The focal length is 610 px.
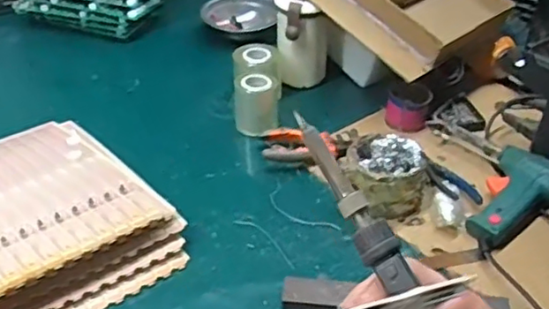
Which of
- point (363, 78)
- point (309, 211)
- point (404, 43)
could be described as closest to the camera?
point (309, 211)

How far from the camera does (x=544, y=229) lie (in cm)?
65.4

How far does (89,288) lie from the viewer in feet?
1.862

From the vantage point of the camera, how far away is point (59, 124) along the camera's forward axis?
803 millimetres

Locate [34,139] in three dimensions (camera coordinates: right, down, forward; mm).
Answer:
(-292, -16, 773)

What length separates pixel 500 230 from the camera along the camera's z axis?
0.626 metres

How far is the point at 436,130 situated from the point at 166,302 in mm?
413

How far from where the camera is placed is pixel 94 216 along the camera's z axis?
600 mm

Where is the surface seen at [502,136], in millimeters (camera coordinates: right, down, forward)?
(292, -22, 774)

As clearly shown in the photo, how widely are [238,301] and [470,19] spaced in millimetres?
549

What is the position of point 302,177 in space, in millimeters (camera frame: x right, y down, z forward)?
(35, 28, 733)

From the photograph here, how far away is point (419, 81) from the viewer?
81.2cm

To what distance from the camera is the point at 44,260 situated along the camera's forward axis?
1.801 ft

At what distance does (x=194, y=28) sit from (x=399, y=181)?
499 mm

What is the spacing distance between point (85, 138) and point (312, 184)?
28.5 centimetres

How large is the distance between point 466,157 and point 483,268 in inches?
7.54

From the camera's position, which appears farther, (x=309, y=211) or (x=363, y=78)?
(x=363, y=78)

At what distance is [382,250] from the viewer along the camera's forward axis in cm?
26.3

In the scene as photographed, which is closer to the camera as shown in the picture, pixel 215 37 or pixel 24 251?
pixel 24 251

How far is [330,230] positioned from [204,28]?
1.556 ft

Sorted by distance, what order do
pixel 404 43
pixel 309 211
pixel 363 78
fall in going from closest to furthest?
pixel 309 211 → pixel 404 43 → pixel 363 78

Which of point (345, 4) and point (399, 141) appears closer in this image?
point (399, 141)

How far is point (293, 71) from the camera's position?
2.919 ft
